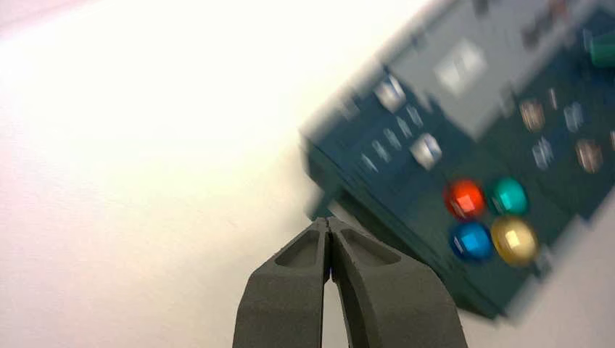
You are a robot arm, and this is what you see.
real distance the spot at (288, 133) to the spot at (385, 211) ... 5 inches
sensor-to-spot at (21, 198) distance ... 11 inches
front-most of the spot at (103, 120), the spot at (434, 246) ... the spot at (434, 246)
distant one of the spot at (288, 133), the spot at (385, 211) ... the spot at (288, 133)
direct distance the spot at (434, 246)–the spot at (103, 120) ... 13 inches
the spot at (521, 164) camera distance ... 11 inches
